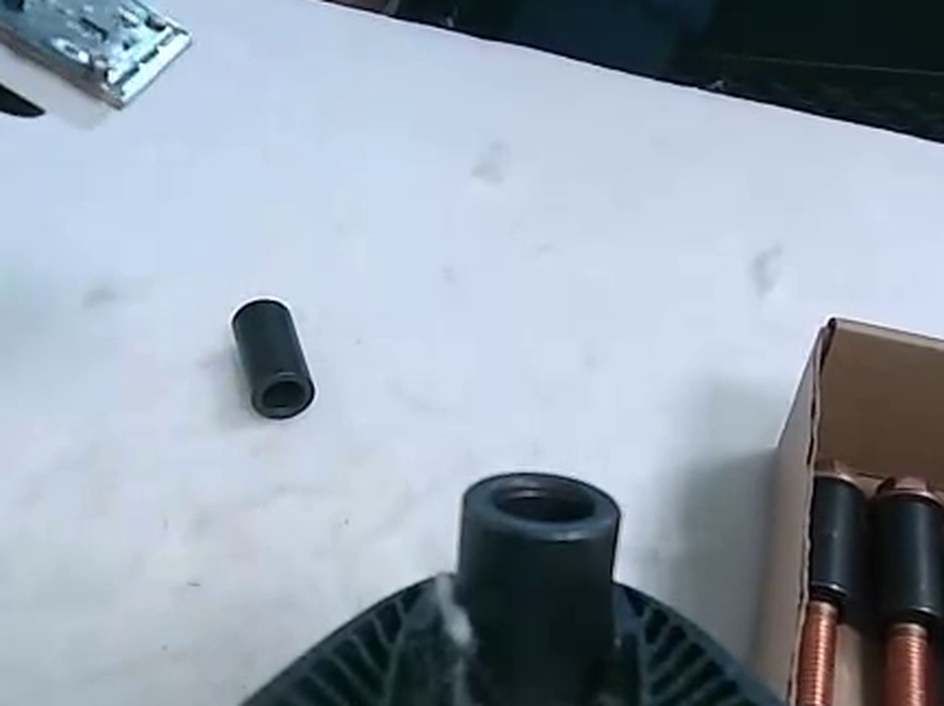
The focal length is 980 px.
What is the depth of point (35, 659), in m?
0.227
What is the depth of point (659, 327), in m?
0.324
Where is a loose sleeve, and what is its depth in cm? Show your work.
Pixel: (273, 360)
Edge pixels: (241, 369), (301, 349)
Size in the image = sqrt((301 - 241)^2 + (369 - 349)^2) = 63 px
True size ≈ 1.7 cm
Distance = focal length * true size / size in the image = 980 * 1.7 / 63 = 26.4 cm
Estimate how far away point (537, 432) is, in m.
0.288
